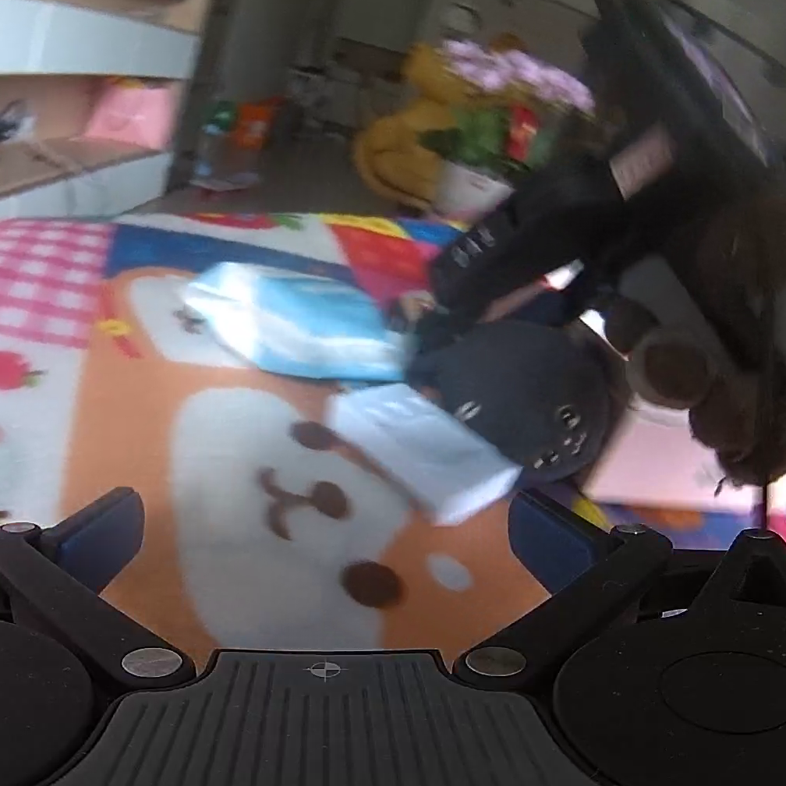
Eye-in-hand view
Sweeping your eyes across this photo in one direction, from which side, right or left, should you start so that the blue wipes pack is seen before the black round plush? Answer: left
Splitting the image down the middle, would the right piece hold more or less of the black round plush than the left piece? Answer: more
